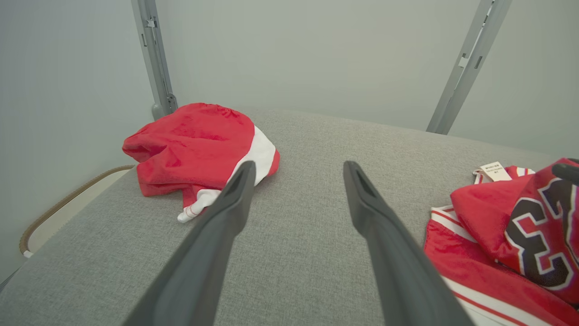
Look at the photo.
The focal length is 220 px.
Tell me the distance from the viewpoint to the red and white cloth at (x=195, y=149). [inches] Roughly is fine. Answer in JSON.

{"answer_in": 11}

